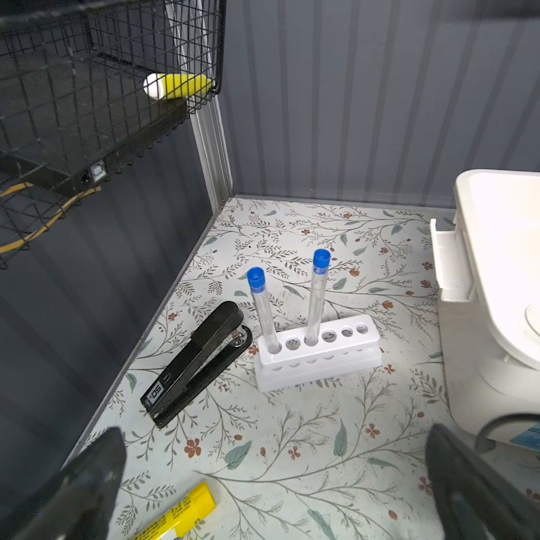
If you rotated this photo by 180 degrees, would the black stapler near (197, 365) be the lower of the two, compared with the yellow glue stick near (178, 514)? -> Yes.
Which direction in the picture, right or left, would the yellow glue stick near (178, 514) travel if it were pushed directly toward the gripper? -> Right.
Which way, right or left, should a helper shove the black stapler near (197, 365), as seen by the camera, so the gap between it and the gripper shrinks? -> Right.
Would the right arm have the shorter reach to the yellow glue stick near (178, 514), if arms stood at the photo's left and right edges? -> No.
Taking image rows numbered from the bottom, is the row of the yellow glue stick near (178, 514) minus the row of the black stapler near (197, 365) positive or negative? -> Negative.
